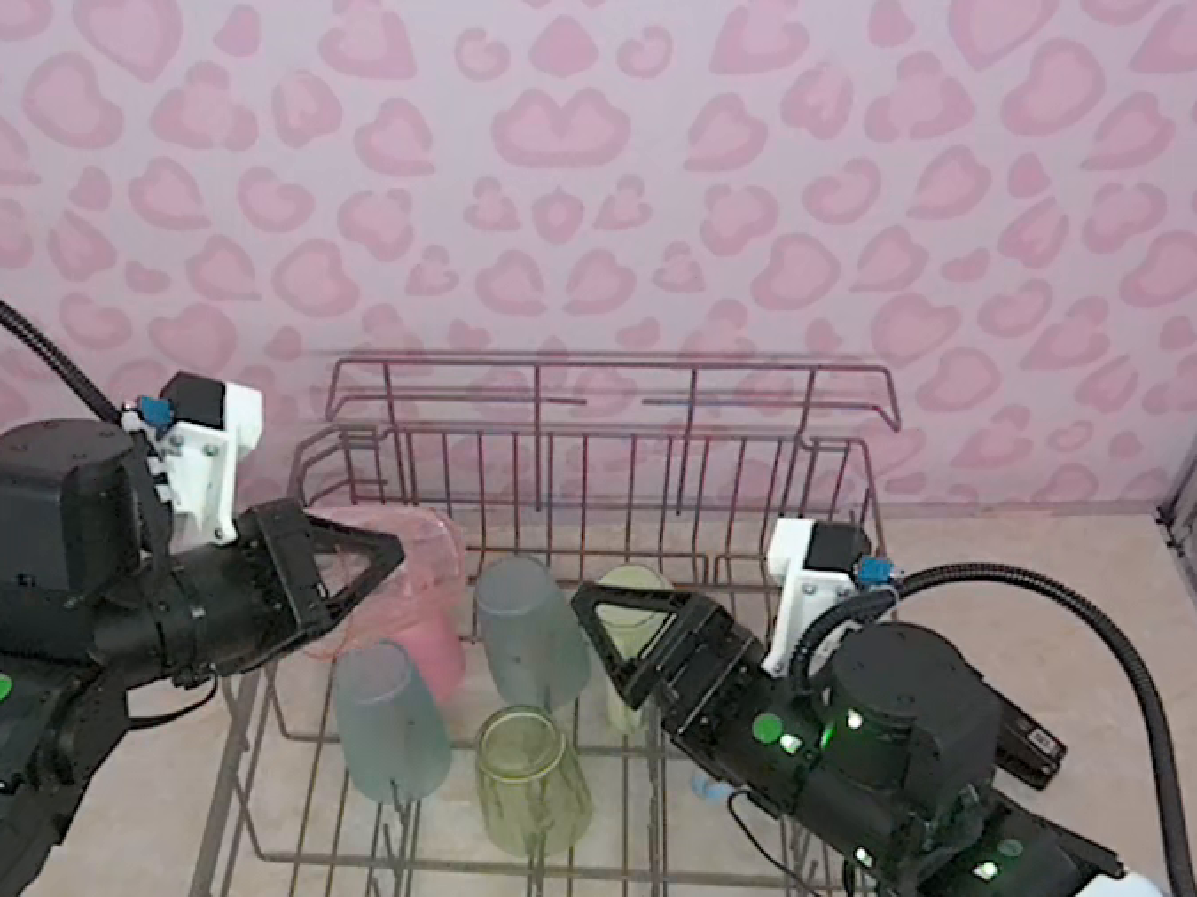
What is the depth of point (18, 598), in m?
0.555
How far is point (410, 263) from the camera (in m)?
1.062
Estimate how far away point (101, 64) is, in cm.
94.0
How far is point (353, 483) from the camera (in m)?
1.130
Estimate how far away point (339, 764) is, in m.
1.008
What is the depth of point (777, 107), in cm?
97.1
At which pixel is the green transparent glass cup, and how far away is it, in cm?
(536, 803), 99.5 cm
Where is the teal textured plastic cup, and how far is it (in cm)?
(536, 649), 101.1 cm
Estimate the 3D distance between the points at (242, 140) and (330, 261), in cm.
11.7
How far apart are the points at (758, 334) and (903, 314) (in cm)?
11.9
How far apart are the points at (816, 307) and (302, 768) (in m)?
0.563
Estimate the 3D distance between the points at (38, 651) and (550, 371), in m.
0.665
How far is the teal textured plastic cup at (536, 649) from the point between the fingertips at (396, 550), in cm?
31.1
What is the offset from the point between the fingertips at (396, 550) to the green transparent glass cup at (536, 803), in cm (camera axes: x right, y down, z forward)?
8.6, 17.3, 27.6
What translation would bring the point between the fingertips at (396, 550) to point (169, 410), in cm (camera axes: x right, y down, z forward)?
-10.9, -6.6, -5.9
